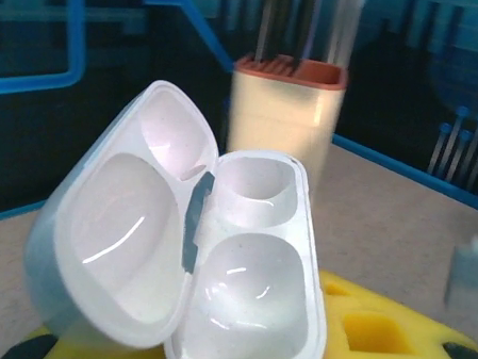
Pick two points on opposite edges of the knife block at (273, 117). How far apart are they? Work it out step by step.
True span ≈ 12.6 cm
Edge pixels: (230, 106), (333, 133)
Apparent span = √((333 - 230)² + (133 - 106)²) = 106 px
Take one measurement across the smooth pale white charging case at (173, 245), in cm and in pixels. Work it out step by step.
True span ≈ 4.0 cm
Edge pixels: (65, 179), (324, 338)
Apparent span = √((324 - 65)² + (338 - 179)²) = 304 px
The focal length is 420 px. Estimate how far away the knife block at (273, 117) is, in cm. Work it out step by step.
Depth = focal length · true span / apparent span = 420 · 12.6 / 106 = 49.9 cm
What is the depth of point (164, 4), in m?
0.576
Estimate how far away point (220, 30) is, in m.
0.663
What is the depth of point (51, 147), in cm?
53.6
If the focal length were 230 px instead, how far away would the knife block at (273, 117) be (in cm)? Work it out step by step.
Depth = focal length · true span / apparent span = 230 · 12.6 / 106 = 27.3 cm
